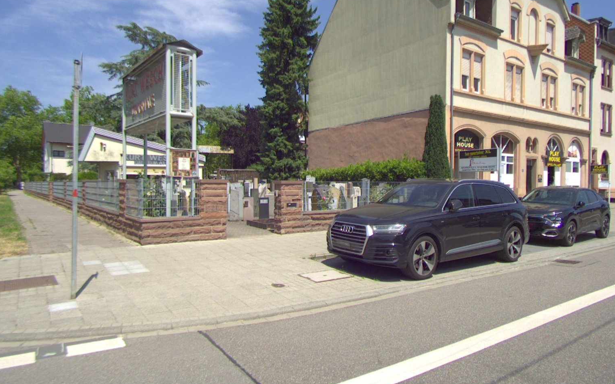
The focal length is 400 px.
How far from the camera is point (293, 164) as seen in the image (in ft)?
95.7

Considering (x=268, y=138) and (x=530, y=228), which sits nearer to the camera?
(x=530, y=228)

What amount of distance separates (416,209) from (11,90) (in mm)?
88740

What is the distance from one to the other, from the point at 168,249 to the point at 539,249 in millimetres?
8833

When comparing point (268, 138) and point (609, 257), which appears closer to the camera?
point (609, 257)

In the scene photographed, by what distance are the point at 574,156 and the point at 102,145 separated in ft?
99.8

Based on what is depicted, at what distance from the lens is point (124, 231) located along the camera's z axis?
9.97 m

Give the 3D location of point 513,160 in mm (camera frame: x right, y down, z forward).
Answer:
(12045, -1756, 23577)

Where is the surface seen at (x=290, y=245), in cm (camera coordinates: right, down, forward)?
(-39, 118, 933)

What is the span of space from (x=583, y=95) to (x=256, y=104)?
22.9 m

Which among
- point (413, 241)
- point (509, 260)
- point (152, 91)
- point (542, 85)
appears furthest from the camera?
point (542, 85)

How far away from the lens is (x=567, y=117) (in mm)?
26457

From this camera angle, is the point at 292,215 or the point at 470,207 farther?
the point at 292,215

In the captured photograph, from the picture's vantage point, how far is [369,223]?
6.76 meters

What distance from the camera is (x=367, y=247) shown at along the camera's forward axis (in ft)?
22.0

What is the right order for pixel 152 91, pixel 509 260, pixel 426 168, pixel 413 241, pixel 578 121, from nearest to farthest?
pixel 413 241 < pixel 509 260 < pixel 152 91 < pixel 426 168 < pixel 578 121

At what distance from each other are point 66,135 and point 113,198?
64.0 m

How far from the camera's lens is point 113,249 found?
26.7 feet

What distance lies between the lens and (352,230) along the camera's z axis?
703 centimetres

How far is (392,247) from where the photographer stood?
6.52 m

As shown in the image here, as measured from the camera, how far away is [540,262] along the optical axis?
8569mm

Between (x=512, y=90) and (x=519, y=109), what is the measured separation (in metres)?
1.13

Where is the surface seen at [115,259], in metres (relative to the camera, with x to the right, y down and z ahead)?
(-3.50, 1.19, 7.30)
